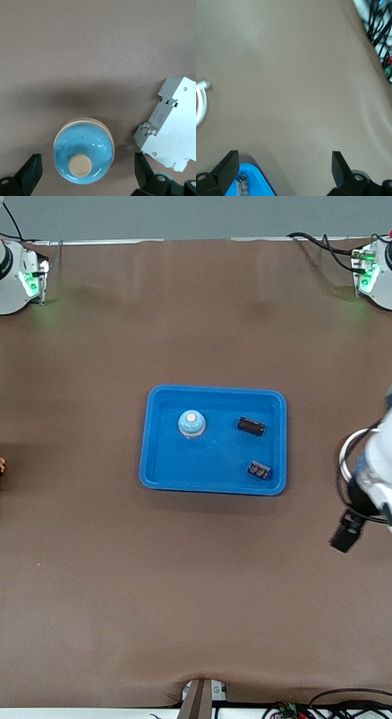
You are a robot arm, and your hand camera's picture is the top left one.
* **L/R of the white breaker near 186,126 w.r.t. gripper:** right
